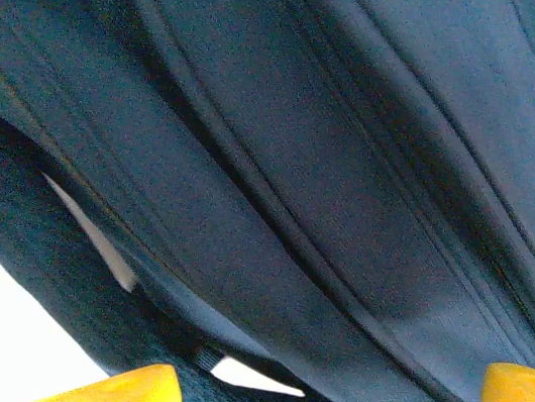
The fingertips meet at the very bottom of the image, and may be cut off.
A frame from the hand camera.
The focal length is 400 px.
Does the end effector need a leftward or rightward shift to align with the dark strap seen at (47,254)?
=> Left, that's it.
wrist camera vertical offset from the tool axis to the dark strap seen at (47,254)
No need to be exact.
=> Shift 0.03 m up to line up.
